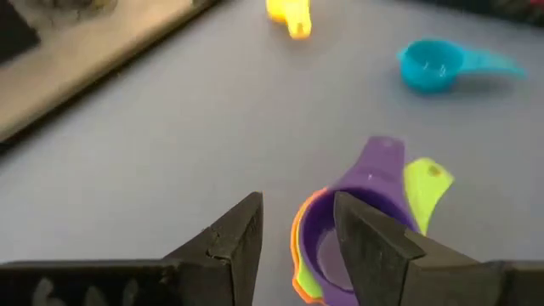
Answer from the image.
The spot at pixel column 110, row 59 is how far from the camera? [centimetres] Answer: 39.4 cm.
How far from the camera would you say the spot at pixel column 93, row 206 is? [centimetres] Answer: 27.6 cm.
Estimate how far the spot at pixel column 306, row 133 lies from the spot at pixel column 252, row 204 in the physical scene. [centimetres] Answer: 22.3 cm.
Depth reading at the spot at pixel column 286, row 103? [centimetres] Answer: 33.5 cm.
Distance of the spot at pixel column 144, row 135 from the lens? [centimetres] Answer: 32.4 cm.
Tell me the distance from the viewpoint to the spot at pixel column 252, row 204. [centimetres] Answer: 9.2 cm.
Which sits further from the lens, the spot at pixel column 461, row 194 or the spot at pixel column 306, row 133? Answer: The spot at pixel column 306, row 133.
